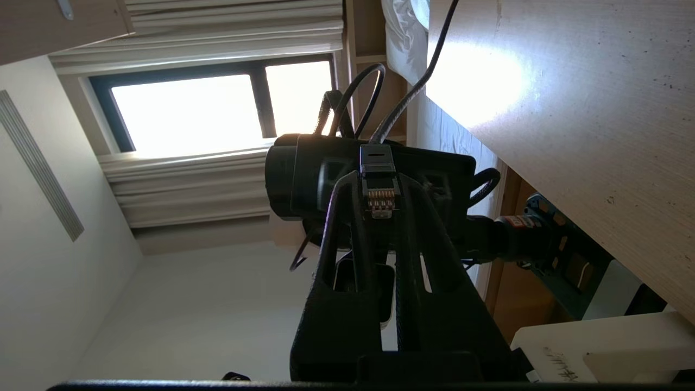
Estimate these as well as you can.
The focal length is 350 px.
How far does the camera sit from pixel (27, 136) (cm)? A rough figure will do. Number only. 207
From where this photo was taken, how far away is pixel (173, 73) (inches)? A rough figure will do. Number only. 104
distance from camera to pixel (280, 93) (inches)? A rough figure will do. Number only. 110
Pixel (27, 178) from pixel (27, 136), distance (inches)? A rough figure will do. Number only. 10
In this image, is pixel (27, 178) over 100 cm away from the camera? Yes.
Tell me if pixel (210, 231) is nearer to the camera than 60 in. No.
